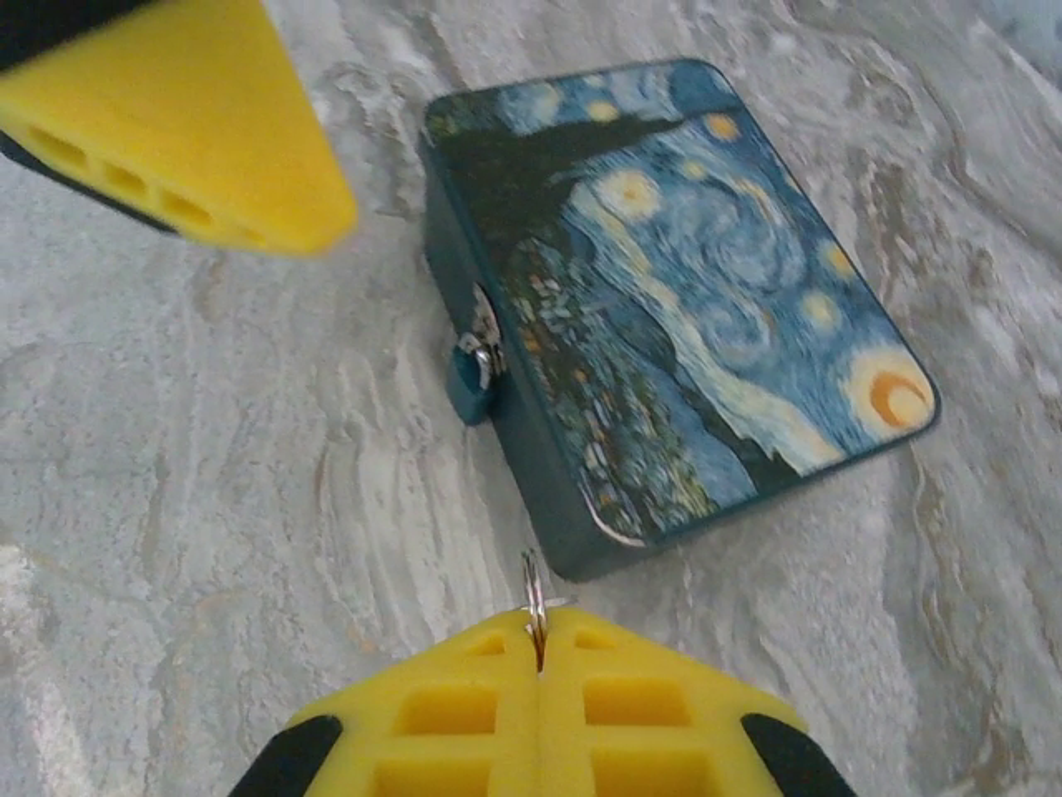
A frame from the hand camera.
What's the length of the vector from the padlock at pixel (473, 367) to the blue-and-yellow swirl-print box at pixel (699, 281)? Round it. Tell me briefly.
I'd say 8 cm.

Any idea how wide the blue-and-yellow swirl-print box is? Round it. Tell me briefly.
roughly 14 cm

